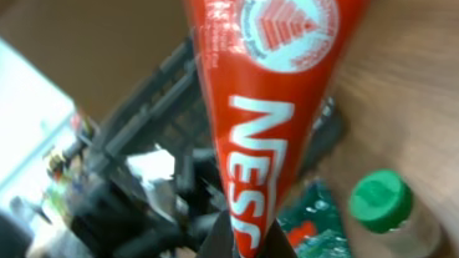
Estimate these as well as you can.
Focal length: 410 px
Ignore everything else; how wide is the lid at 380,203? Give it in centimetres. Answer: 6.1 centimeters.
